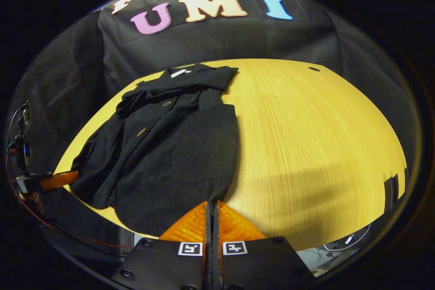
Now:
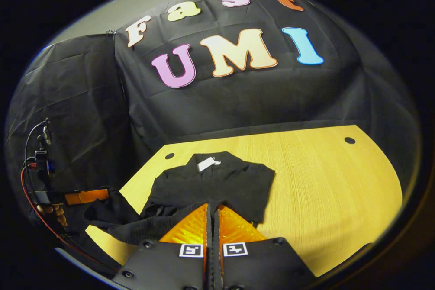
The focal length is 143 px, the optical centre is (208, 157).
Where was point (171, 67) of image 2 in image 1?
[148, 20]
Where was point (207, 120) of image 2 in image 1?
[177, 56]
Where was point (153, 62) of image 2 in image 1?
[132, 19]
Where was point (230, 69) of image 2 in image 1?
[202, 16]
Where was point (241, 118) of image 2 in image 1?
[210, 53]
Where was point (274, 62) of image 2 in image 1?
[244, 13]
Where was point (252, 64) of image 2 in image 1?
[223, 13]
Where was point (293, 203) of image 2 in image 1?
[253, 90]
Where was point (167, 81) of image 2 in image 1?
[143, 30]
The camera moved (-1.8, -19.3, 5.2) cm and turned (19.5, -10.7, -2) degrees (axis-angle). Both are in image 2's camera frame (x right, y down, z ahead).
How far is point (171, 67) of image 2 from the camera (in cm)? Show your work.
Same point in image 1: (148, 20)
Lens distortion: too large to triangulate
Depth ≈ 67.6 cm
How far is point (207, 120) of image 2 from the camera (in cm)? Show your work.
Same point in image 1: (177, 56)
Lens distortion: too large to triangulate
Depth ≈ 84.1 cm
